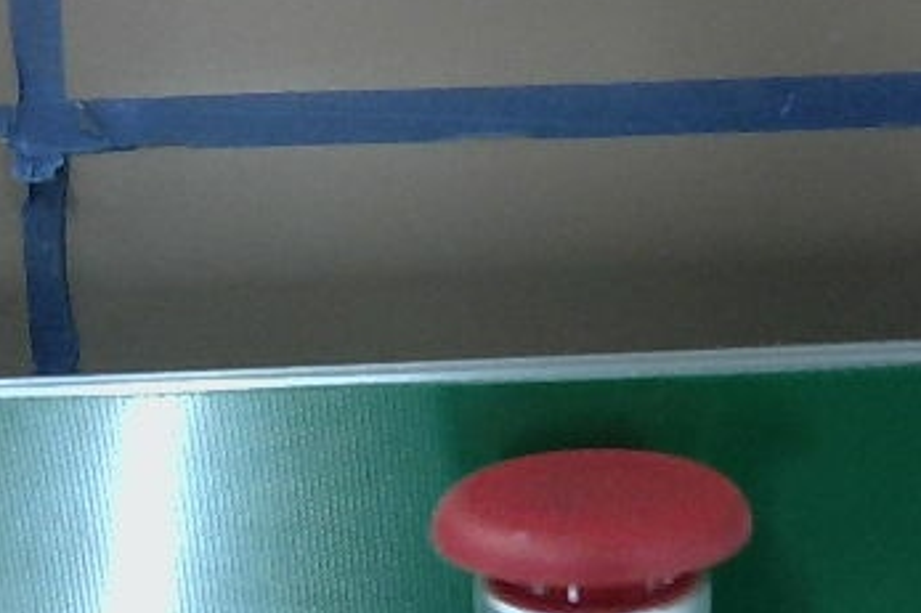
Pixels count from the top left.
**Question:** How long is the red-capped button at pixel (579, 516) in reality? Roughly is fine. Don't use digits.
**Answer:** Four centimetres.

